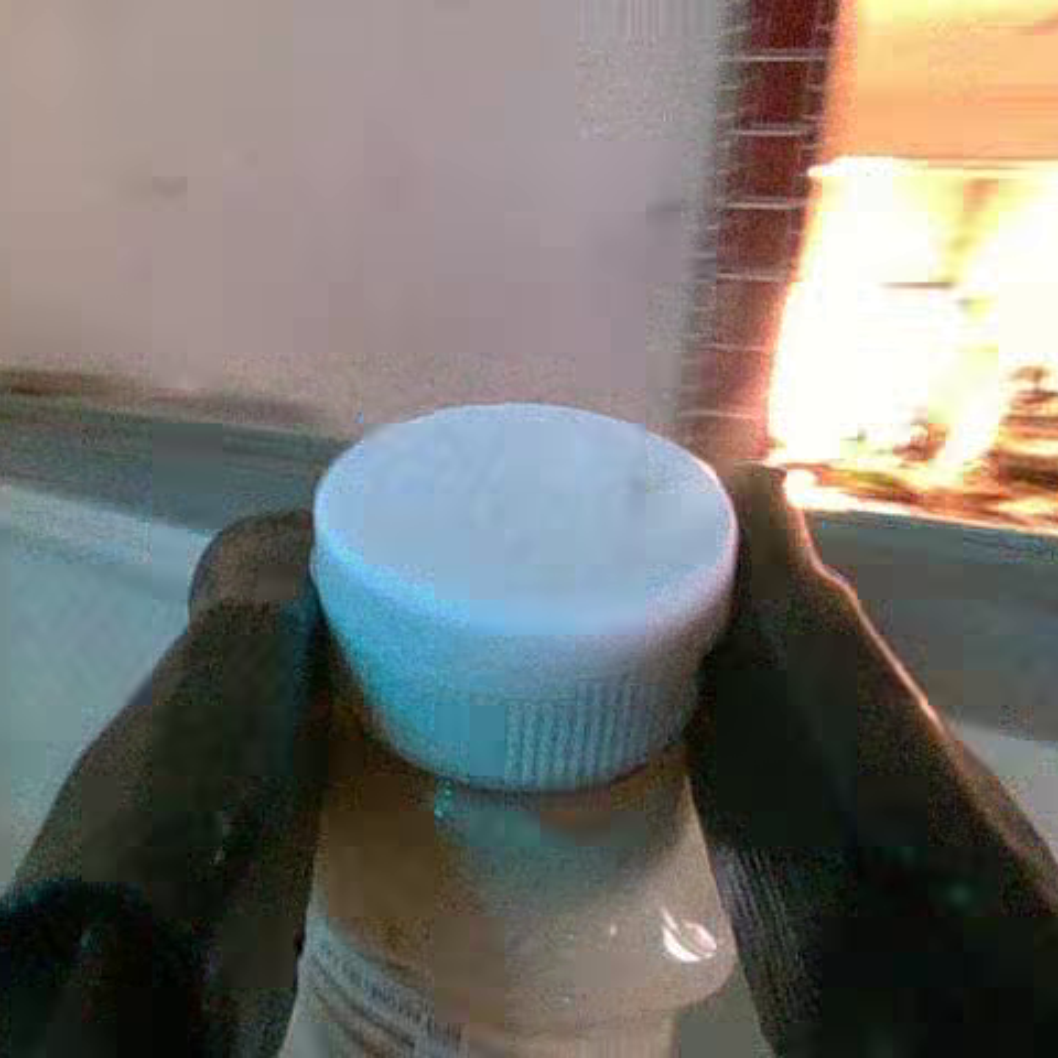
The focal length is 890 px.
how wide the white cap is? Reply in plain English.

It measures about 3.2 cm.

